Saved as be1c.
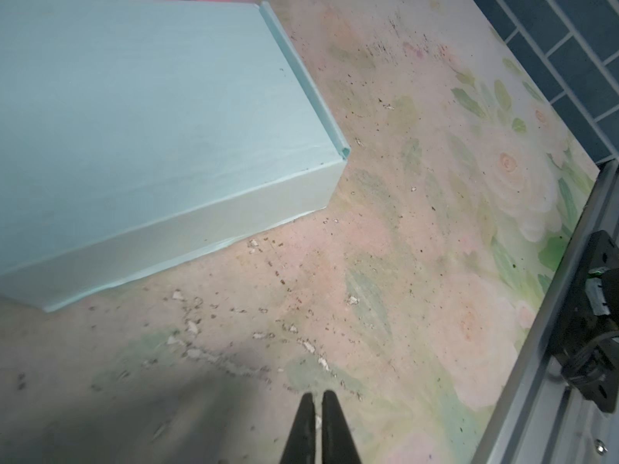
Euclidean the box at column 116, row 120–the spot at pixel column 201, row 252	6.3 cm
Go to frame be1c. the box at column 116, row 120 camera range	10.8 cm
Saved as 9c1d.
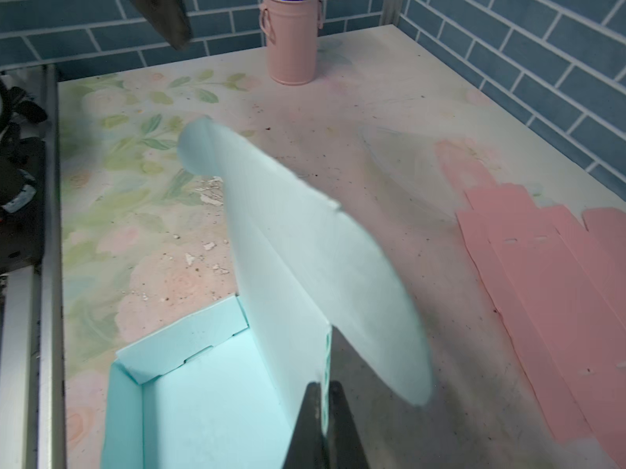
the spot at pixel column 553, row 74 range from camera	44.1 cm
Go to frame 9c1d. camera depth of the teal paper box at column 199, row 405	21.9 cm
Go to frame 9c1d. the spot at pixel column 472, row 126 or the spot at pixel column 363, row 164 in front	The spot at pixel column 363, row 164
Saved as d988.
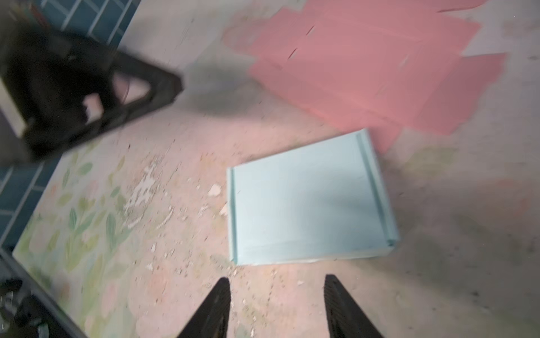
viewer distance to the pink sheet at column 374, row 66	24.6 cm
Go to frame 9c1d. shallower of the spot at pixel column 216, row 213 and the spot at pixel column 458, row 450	The spot at pixel column 458, row 450
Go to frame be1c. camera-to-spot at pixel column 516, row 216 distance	26.5 cm
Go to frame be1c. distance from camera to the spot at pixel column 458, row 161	25.9 cm
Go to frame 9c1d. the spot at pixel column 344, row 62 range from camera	55.7 cm
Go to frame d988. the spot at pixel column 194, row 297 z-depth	24.4 cm
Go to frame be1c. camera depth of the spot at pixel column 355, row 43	26.3 cm
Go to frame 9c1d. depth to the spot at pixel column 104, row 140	39.9 cm
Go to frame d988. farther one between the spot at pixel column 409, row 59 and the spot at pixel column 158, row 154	The spot at pixel column 158, row 154
